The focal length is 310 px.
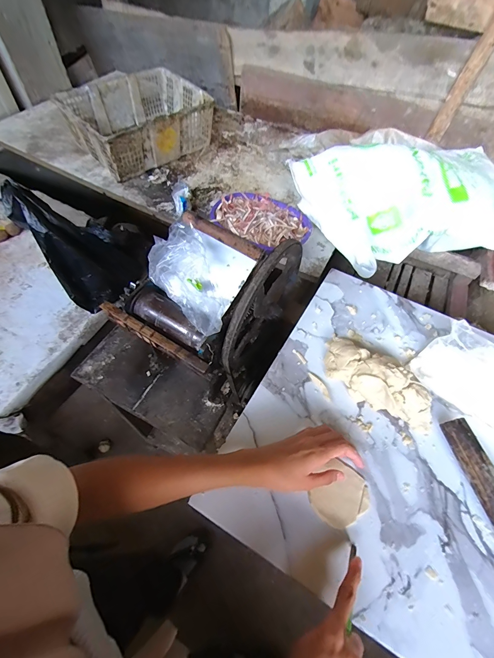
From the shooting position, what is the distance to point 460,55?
1036 mm

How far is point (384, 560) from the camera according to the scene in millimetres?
365

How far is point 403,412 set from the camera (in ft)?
1.442

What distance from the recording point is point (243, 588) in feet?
3.256

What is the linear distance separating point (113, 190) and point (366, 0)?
1768 millimetres

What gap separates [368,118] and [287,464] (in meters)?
1.423

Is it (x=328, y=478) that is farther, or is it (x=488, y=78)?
(x=488, y=78)

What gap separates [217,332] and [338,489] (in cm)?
28.3

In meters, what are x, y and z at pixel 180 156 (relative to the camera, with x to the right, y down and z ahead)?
(-0.256, -0.664, 1.180)

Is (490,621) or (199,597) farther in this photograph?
(199,597)

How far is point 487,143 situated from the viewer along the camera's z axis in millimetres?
1175

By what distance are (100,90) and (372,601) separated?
5.176ft

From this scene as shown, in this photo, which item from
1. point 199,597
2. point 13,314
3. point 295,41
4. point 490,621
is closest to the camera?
point 490,621

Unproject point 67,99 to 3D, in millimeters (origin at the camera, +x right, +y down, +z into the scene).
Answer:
(-657, -843, 1123)

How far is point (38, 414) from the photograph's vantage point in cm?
76.7

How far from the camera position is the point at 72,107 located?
1083mm

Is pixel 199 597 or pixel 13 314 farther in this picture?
pixel 199 597

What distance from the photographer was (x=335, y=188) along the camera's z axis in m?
0.953

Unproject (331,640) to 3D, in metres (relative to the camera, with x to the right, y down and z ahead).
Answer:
(0.074, 0.273, 0.268)

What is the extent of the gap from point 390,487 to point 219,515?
228 mm

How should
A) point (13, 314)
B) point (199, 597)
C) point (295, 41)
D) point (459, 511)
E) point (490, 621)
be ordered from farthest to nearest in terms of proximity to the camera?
1. point (295, 41)
2. point (199, 597)
3. point (13, 314)
4. point (459, 511)
5. point (490, 621)

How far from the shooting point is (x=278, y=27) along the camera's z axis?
1.167 metres

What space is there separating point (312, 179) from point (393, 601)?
3.271 feet
